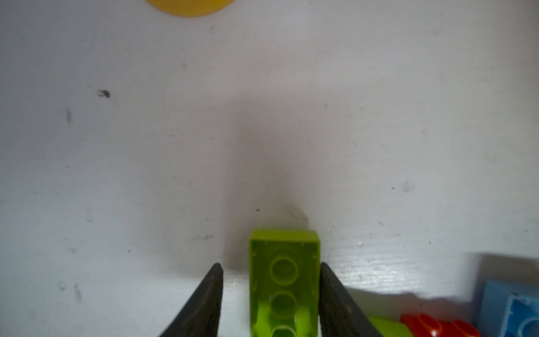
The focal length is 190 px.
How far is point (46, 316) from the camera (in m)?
0.115
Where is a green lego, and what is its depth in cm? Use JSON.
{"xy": [283, 252], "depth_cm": 8.2}
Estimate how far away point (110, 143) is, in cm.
10.0
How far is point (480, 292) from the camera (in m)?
0.092
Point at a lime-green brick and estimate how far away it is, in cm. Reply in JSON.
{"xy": [384, 324], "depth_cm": 9.1}
